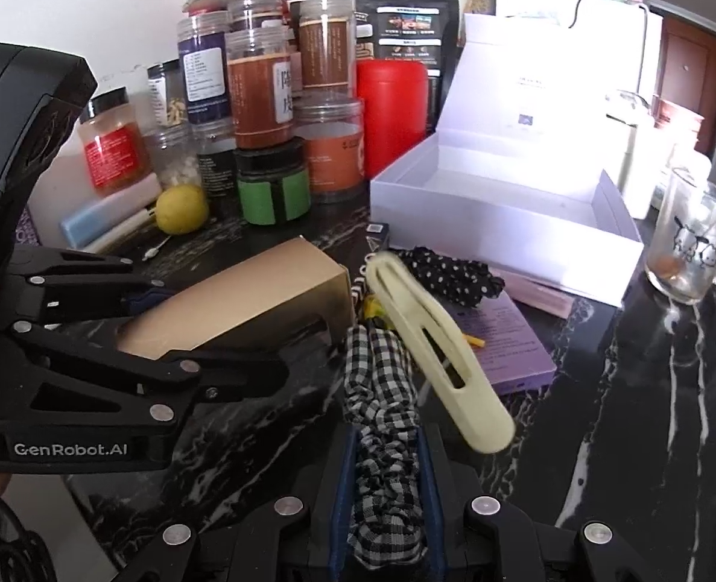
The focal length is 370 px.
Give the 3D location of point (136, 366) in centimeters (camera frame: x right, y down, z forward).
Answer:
(-6.9, 2.1, 9.8)

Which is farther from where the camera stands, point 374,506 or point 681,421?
point 681,421

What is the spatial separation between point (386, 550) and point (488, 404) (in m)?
0.070

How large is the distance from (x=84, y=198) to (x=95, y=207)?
1.75 inches

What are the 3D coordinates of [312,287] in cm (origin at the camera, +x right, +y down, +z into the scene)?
(-1.8, -0.1, 14.6)

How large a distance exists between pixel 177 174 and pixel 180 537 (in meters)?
0.413

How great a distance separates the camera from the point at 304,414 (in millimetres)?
187

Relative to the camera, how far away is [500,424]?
13.0cm

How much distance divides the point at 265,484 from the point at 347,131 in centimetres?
32.9

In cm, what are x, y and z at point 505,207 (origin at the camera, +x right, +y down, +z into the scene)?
(10.7, -6.3, 25.3)

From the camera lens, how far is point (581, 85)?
0.410 meters

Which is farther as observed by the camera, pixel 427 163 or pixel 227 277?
pixel 427 163

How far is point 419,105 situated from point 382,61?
6.9 centimetres

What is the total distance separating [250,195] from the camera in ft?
1.120

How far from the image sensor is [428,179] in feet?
1.448

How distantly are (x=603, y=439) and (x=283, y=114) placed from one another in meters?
0.357

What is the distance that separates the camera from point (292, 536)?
6.7 centimetres

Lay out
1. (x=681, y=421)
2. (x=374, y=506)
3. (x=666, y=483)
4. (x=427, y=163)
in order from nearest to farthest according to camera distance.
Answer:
(x=374, y=506), (x=666, y=483), (x=681, y=421), (x=427, y=163)

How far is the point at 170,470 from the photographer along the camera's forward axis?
0.158 m

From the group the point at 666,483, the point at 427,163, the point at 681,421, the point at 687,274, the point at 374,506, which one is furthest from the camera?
the point at 427,163

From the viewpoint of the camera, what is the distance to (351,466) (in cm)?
9.5

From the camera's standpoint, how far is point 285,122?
0.324 meters

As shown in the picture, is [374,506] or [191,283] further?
[191,283]
